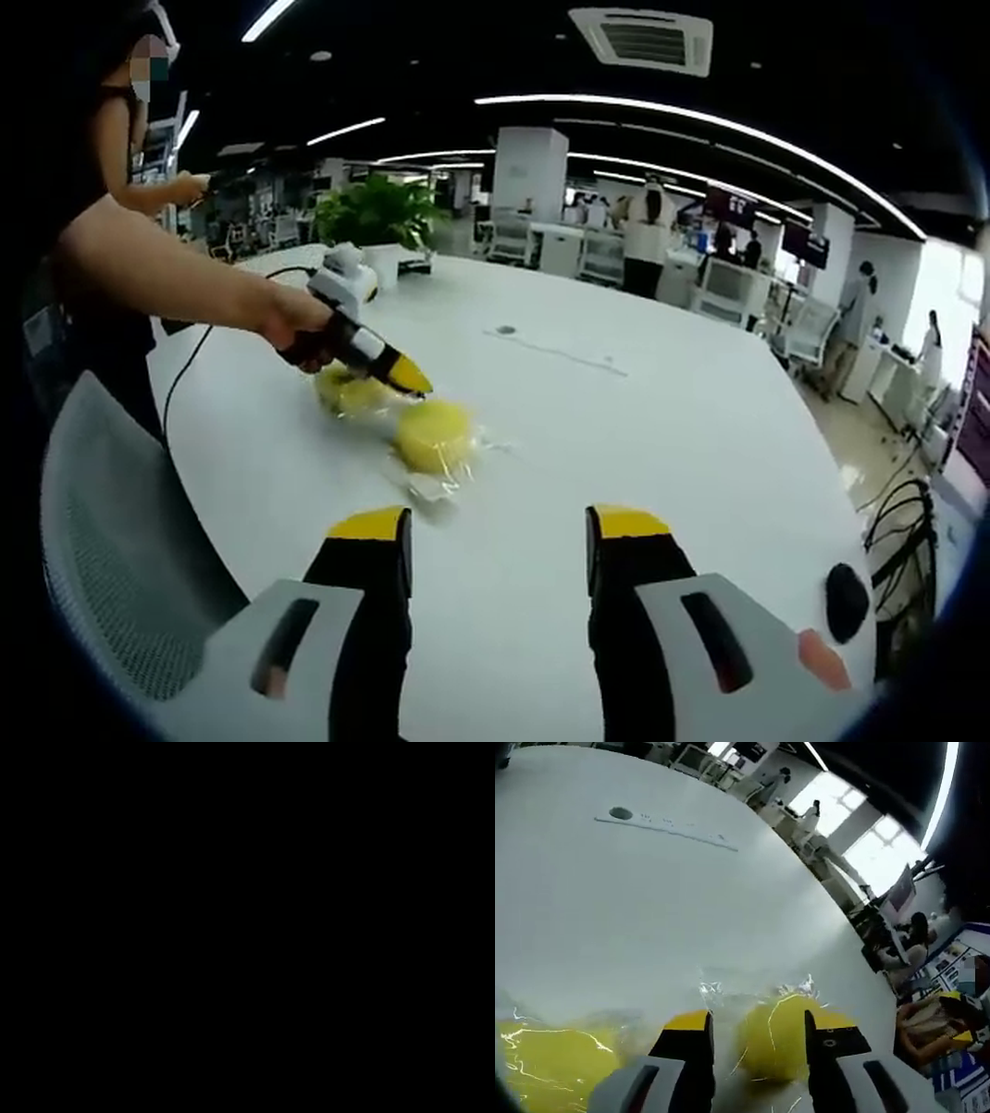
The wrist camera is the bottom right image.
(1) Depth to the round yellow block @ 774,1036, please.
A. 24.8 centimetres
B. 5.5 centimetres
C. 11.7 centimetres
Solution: C
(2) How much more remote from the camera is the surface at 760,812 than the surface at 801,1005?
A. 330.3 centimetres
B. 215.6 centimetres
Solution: A
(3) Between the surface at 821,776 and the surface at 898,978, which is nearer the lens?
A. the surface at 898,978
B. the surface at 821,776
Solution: A
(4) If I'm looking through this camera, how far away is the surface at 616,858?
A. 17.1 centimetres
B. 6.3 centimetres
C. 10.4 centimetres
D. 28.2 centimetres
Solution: A
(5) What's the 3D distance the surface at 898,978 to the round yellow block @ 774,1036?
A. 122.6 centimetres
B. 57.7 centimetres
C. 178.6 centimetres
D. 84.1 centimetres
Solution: C
